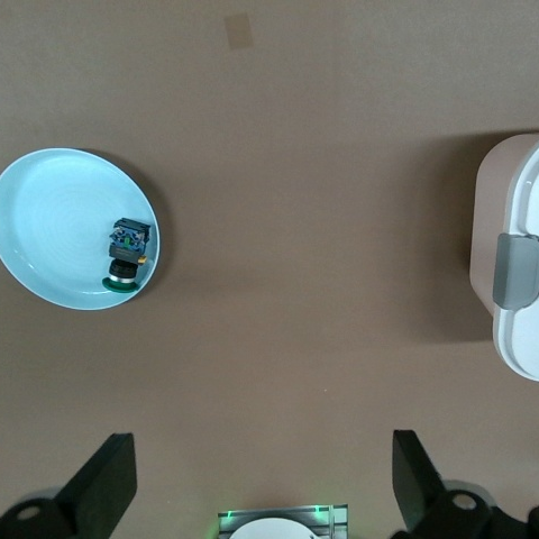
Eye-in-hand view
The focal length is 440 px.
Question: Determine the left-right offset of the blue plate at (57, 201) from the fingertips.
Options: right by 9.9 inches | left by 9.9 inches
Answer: left by 9.9 inches

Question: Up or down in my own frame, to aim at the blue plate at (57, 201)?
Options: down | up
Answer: up

